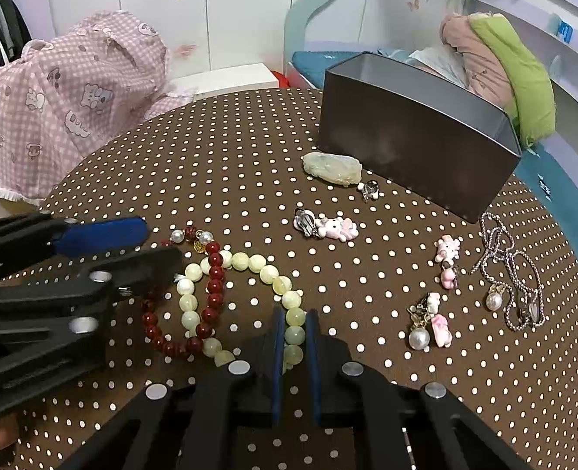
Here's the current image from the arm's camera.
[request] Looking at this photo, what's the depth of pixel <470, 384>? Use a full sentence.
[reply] Pixel <470, 384> has a depth from the camera of 10.4 cm.
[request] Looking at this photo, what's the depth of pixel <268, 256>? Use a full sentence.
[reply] Pixel <268, 256> has a depth from the camera of 15.1 cm.
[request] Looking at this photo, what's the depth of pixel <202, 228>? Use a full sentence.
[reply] Pixel <202, 228> has a depth from the camera of 16.1 cm.
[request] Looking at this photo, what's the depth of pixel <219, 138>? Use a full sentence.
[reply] Pixel <219, 138> has a depth from the camera of 21.9 cm.
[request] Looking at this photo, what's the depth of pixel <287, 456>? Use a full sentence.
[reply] Pixel <287, 456> has a depth from the camera of 8.9 cm.
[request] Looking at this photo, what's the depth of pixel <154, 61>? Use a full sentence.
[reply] Pixel <154, 61> has a depth from the camera of 76.9 cm.
